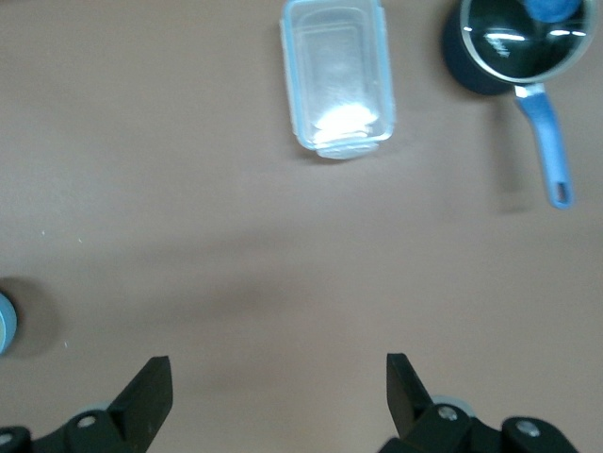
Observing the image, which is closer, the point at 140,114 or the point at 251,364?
the point at 140,114

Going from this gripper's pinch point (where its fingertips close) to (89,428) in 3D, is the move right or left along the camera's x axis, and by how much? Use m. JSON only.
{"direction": "left", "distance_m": 0.048}

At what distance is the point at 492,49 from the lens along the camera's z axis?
1.581ft

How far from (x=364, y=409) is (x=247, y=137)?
487mm

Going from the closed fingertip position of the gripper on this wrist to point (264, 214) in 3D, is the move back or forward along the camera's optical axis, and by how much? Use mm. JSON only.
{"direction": "forward", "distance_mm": 413}

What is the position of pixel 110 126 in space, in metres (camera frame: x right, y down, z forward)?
(-0.300, -0.157, 0.561)

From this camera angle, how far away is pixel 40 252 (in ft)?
1.912

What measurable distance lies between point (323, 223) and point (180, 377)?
13.79 inches

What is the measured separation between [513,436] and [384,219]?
497 mm

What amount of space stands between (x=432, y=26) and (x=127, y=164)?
0.514 m

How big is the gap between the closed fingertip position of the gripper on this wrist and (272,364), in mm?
473

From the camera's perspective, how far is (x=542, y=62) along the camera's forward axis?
1.587 feet

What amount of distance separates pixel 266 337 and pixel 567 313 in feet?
1.638

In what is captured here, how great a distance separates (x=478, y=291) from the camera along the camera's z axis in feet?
1.942

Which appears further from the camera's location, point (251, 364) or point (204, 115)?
point (251, 364)

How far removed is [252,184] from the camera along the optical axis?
1.875ft

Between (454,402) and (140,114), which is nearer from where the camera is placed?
(140,114)

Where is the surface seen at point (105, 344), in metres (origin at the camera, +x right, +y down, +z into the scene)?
(-0.328, 0.194, 0.600)

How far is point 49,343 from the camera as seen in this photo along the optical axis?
1.967 ft

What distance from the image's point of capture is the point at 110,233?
0.580 metres

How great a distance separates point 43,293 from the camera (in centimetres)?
59.0

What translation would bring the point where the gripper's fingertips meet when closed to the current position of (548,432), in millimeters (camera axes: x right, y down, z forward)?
(73, -8, -72)

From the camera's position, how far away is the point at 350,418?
2.016ft

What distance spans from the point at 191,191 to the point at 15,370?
427mm

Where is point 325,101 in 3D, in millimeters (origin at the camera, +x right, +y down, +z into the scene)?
(31, -182, 523)
